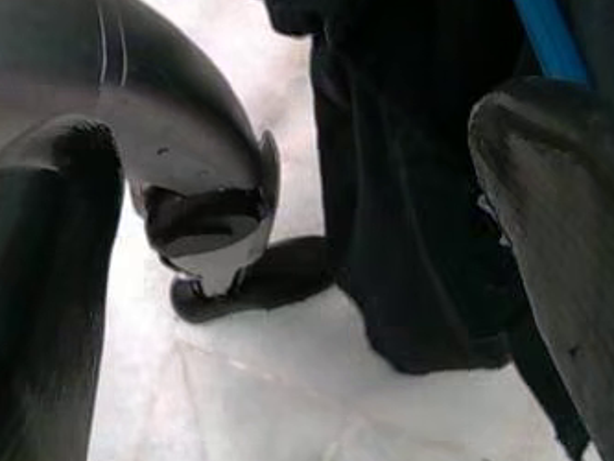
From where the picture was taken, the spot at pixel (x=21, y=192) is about 2.7 inches away.
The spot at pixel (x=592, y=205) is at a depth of 3.0 inches.
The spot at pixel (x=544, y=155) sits 3.4 inches from the camera.
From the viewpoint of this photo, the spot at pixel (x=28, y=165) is 2.8 inches away.
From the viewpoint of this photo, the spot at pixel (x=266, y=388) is 29.4 inches away.
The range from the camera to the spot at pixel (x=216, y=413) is 29.7 inches.
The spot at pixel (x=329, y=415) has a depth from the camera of 28.9 inches.
